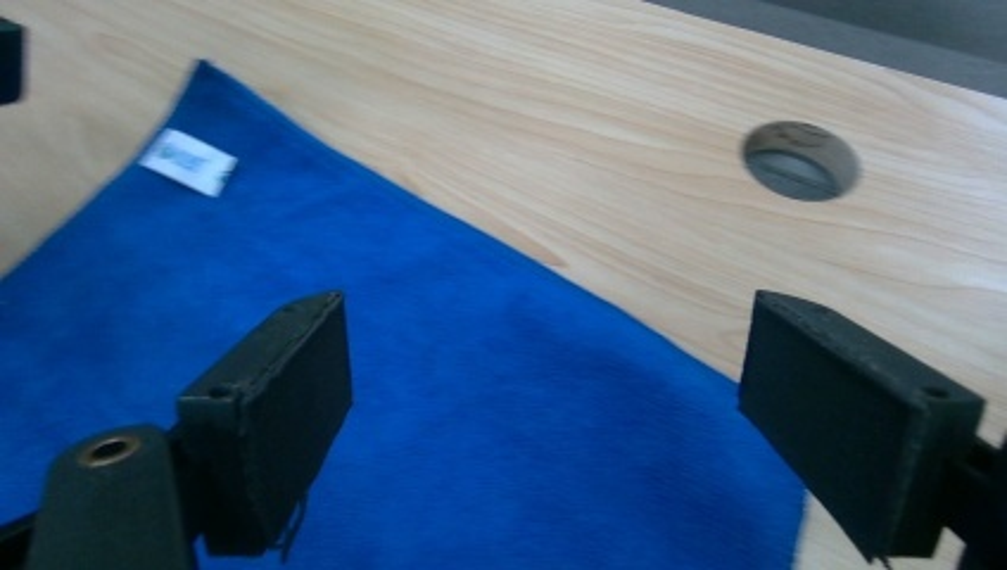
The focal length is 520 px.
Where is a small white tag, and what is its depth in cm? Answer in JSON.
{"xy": [179, 157], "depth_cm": 23.1}
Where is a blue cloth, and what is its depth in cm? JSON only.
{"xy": [547, 445], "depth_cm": 16.7}
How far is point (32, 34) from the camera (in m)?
0.32
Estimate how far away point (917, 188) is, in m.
0.22
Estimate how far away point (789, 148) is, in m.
0.24
